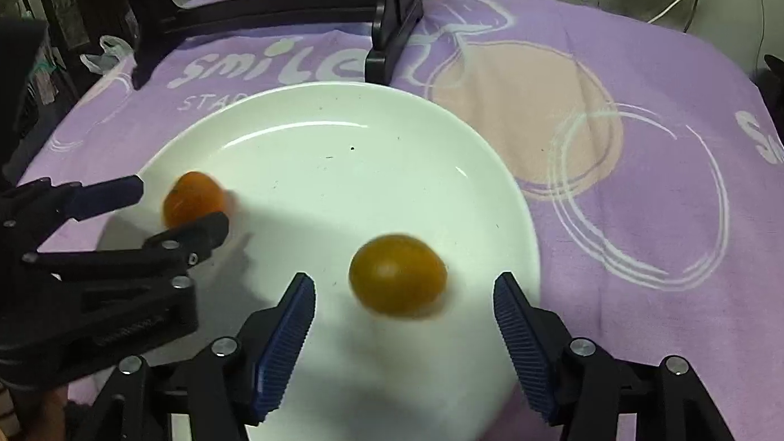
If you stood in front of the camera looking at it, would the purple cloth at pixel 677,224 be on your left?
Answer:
yes
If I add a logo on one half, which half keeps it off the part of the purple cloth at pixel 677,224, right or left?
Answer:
left
